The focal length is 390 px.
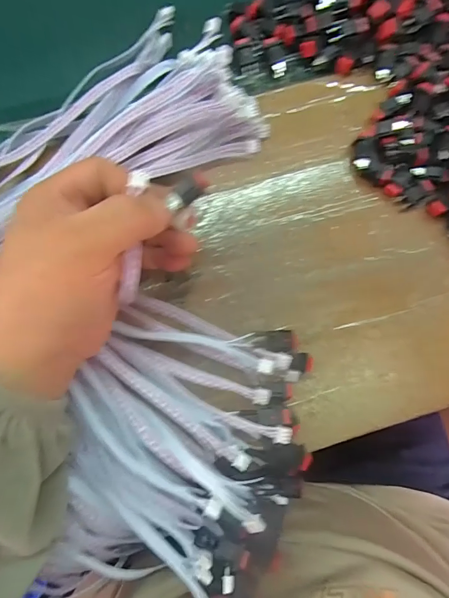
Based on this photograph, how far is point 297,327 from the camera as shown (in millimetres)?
275

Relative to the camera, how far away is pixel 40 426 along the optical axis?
0.20 meters

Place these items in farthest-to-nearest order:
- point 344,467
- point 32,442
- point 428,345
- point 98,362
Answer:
point 344,467, point 428,345, point 98,362, point 32,442

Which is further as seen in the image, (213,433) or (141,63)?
(141,63)

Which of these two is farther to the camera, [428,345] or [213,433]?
[428,345]

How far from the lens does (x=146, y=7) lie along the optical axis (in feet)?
1.74

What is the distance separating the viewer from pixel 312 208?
0.29m

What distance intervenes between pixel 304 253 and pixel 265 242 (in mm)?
29

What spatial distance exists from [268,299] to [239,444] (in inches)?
3.93

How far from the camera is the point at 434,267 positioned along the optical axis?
0.29m

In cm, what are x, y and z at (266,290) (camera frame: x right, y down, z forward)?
(3.0, -0.6, 27.8)

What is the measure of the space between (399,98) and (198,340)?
228 mm

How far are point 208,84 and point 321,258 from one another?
147mm

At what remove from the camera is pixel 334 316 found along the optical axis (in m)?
0.28

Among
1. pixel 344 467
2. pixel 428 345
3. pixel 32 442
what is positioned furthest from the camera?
pixel 344 467

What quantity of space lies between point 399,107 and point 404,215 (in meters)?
0.08

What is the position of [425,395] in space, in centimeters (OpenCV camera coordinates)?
(14.1, 6.8, 27.3)

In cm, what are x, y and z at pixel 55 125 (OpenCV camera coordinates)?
(-11.8, -12.0, 27.0)

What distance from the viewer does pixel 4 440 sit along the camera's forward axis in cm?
18.8

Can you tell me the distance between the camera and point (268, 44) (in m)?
0.29

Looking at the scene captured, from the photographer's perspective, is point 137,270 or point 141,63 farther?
point 141,63

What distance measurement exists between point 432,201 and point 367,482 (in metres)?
0.28

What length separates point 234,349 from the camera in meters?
0.25
